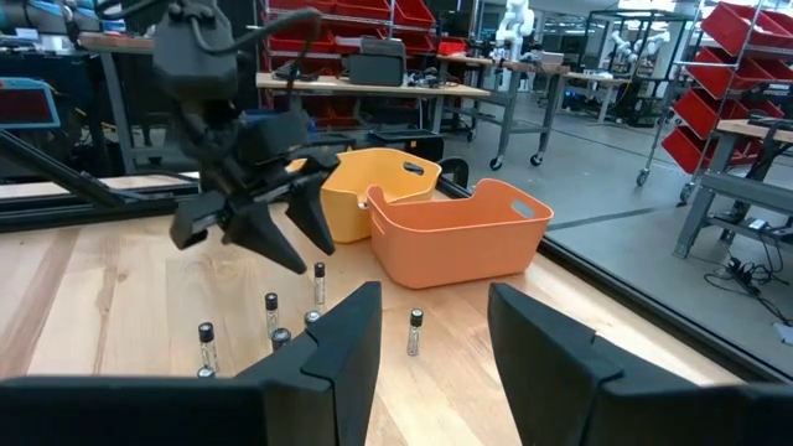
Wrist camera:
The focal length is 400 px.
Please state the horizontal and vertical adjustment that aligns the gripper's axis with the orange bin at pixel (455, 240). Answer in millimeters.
Move 47 mm to the right and 108 mm down.

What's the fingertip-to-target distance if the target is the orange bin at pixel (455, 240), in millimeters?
316 mm away.

